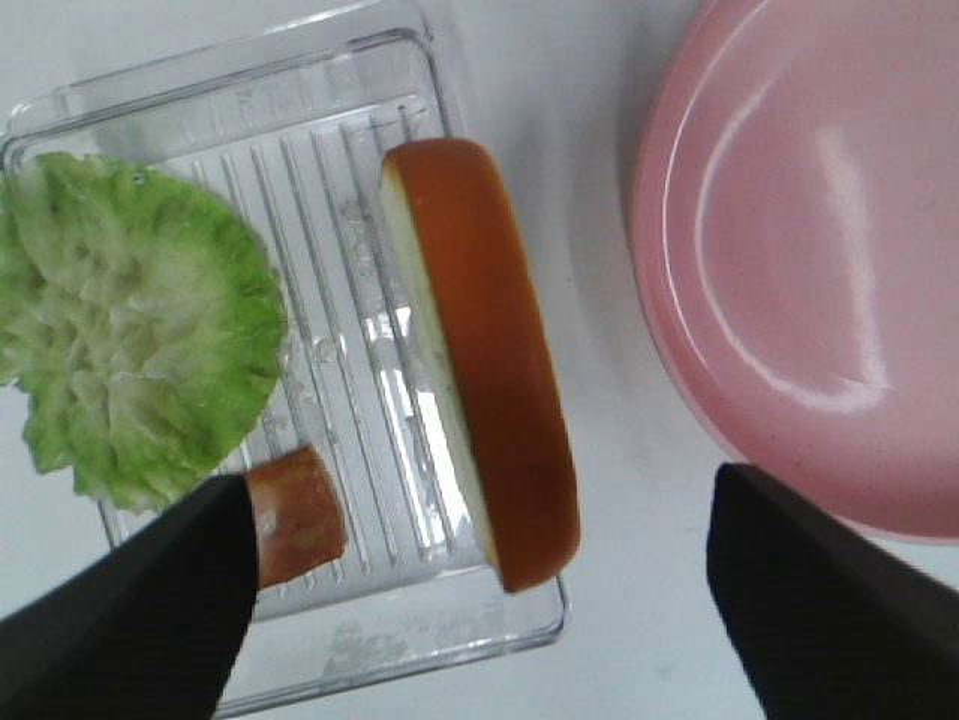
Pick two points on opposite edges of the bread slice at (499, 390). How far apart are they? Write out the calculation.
Real size ≈ 8.4 cm
Edge pixels: (428, 140), (552, 576)
Size in the image = sqrt((552 - 428)^2 + (576 - 140)^2) = 453 px
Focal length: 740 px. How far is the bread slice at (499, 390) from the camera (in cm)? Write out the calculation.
Depth = focal length * real size / size in the image = 740 * 8.4 / 453 = 13.7 cm
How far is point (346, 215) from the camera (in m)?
0.265
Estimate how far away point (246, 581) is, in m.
0.115
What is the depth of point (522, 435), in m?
0.129
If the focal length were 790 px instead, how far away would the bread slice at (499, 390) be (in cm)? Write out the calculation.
Depth = focal length * real size / size in the image = 790 * 8.4 / 453 = 14.6 cm
